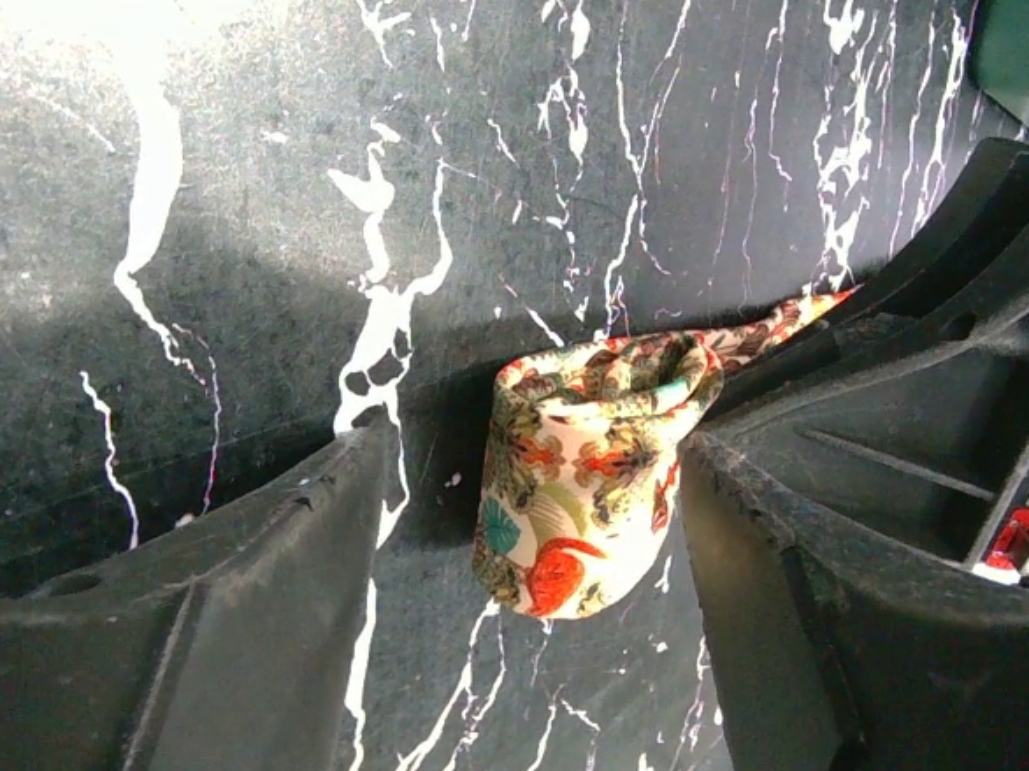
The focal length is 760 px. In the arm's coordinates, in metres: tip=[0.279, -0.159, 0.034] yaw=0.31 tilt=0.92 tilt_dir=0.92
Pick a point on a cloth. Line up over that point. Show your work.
Cloth: at (601, 403)
Going straight down, the gripper lands at: (523, 445)
Error right in the picture: about 0.021 m
Error up in the picture: about 0.002 m
Picture right, in the arm's axes = (cos(yaw), sin(yaw)) = (cos(0.31), sin(0.31)) = (0.952, 0.305)
Picture up, in the arm's axes = (-sin(yaw), cos(yaw)) = (-0.305, 0.952)
Move = error right * picture right + error up * picture up = 0.021 * (0.952, 0.305) + 0.002 * (-0.305, 0.952) = (0.019, 0.008) m
New position = tip + move = (0.279, -0.159) + (0.019, 0.008) = (0.298, -0.151) m
Distance to move = sqrt(0.019^2 + 0.008^2) = 0.021 m
Lined up already (within 0.02 m)? 0.021 >= 0.02, so no
